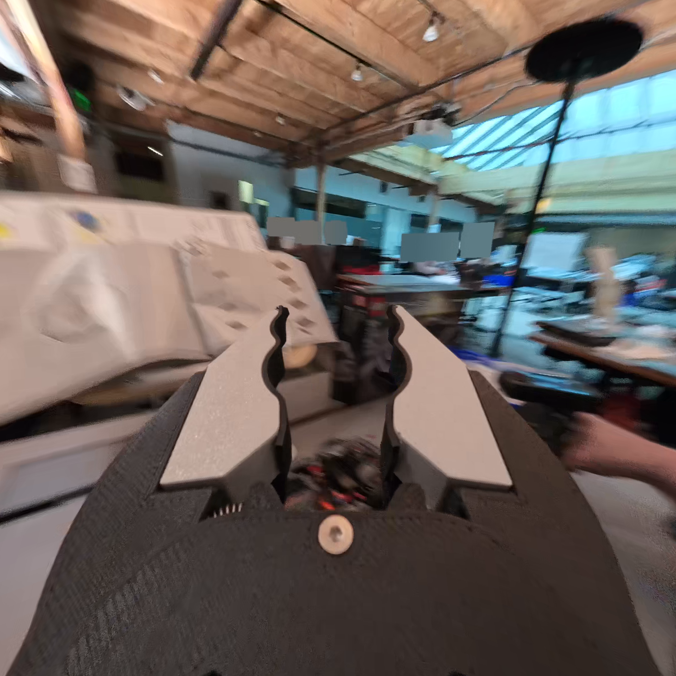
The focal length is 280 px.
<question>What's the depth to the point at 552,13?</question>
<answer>2.87 m</answer>
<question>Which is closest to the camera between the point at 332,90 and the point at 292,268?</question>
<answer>the point at 292,268</answer>
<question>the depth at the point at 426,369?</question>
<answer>0.09 m</answer>
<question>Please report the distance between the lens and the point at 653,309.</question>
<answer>4.15 m</answer>
